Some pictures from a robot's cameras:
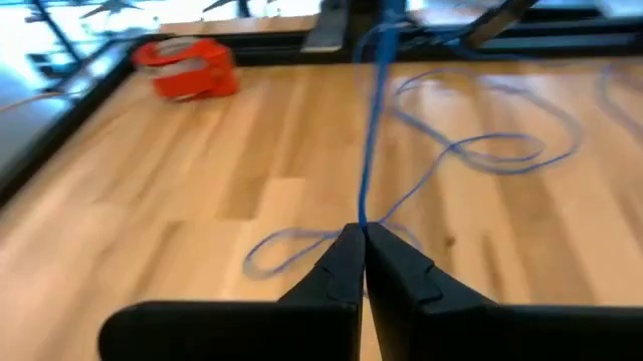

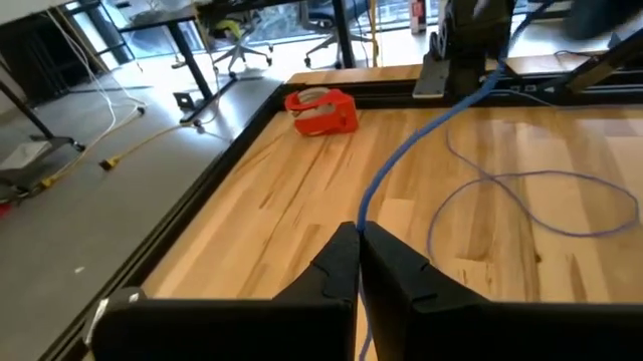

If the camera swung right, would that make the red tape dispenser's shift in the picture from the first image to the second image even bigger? No
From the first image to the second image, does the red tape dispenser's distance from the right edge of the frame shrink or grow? Shrink
